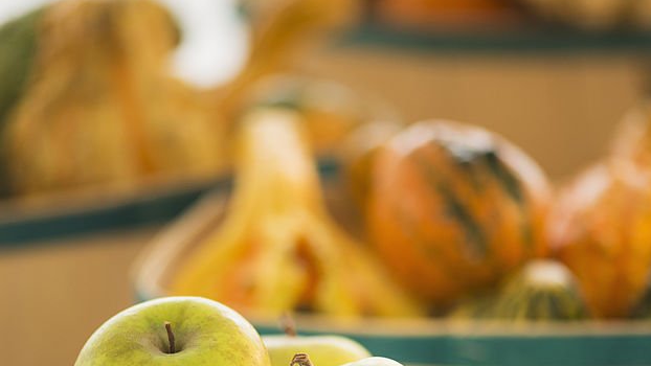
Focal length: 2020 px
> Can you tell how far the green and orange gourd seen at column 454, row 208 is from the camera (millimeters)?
1086 mm
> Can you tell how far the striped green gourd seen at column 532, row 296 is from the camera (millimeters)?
1009 mm
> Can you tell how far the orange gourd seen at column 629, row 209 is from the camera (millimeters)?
1068 mm
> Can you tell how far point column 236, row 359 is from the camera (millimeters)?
770 mm
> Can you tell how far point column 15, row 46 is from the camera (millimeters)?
1206 mm
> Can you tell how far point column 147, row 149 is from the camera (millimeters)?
1244 mm
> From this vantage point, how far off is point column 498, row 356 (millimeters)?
957 mm
